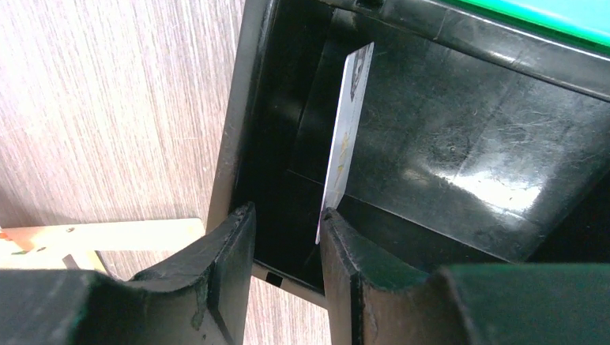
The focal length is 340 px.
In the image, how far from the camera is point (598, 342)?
0.031 metres

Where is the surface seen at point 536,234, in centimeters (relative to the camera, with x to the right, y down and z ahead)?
(12.2, 3.3, 18.3)

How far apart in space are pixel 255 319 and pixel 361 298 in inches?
9.69

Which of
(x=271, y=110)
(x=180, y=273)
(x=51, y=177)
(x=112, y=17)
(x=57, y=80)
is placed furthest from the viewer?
(x=51, y=177)

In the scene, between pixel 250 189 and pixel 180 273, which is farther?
pixel 250 189

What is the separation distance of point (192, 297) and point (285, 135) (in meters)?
0.128

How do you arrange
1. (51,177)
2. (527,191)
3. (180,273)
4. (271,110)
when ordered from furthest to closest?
(51,177) > (527,191) > (271,110) > (180,273)

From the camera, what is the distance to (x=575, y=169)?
16.4 centimetres

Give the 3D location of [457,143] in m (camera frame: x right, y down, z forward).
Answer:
(0.077, -0.015, 0.174)

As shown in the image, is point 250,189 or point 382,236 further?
point 382,236

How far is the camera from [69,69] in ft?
0.750

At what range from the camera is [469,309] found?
0.033 metres

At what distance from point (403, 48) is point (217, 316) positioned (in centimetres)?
14.3

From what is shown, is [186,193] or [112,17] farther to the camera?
[186,193]

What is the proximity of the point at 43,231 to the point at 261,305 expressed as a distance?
0.216m

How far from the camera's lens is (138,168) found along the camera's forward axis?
249 millimetres

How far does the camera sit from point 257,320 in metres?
0.281

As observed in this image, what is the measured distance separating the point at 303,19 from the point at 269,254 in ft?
0.322

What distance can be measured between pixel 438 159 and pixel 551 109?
5.3 cm

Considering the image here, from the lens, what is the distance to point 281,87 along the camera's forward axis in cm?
14.4

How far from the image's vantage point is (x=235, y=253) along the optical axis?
0.319ft

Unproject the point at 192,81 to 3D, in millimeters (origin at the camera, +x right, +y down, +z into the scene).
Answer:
(-68, -55, 205)

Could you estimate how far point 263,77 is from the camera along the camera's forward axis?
0.403ft
